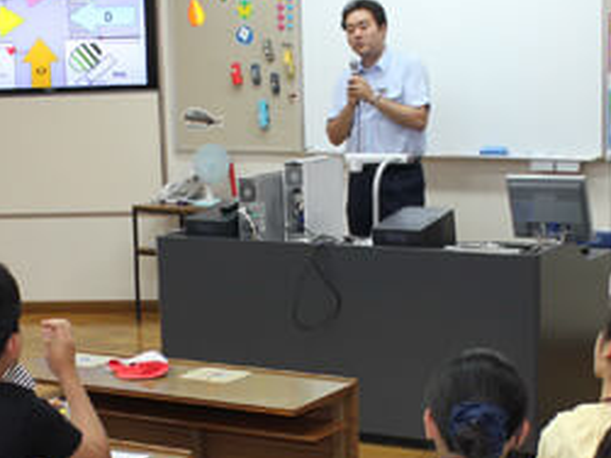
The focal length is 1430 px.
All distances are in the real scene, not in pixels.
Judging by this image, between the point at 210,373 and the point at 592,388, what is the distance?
221cm

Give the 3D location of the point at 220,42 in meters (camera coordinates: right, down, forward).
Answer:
(-0.49, -1.07, 8.27)

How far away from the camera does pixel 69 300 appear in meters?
8.81

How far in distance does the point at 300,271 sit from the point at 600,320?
1269mm

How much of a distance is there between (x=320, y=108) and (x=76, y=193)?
1686 mm

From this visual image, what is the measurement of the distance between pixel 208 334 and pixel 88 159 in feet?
9.11

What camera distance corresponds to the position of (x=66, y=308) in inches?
347

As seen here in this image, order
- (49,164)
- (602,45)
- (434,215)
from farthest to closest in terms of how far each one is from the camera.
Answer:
(49,164) → (602,45) → (434,215)

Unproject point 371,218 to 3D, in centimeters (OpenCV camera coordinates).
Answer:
(31, -5, 685)

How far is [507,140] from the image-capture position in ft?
24.9

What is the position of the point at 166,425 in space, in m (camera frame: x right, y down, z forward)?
(-0.43, 0.60, 4.36)

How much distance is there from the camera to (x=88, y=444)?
319 centimetres

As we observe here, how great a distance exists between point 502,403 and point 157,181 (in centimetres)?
614

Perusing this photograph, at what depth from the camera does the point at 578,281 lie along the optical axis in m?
5.79

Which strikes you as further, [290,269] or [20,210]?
[20,210]

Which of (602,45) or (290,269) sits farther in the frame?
(602,45)

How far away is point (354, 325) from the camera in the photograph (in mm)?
5810

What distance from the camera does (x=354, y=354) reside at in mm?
5827

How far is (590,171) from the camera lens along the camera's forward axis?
750cm

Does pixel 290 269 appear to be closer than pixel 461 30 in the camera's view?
Yes

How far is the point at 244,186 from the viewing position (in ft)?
19.7

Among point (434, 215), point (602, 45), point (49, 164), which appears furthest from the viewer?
point (49, 164)

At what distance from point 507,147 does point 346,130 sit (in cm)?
117
